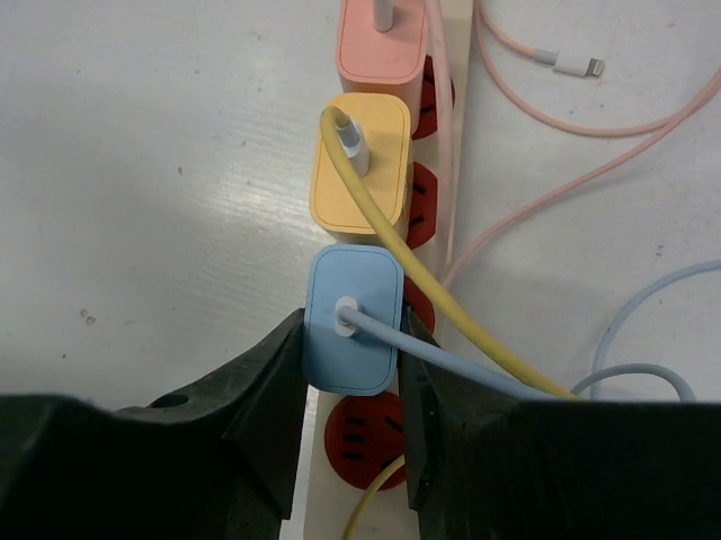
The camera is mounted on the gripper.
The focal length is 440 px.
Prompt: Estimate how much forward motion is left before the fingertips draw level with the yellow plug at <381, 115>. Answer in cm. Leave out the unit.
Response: 3.5

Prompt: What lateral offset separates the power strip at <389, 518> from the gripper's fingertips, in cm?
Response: right by 1.3

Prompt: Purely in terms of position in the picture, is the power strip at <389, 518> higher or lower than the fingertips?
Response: lower

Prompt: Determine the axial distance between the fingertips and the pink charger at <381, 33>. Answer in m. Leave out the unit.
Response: 0.057

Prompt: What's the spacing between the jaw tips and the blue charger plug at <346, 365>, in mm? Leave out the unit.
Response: 25

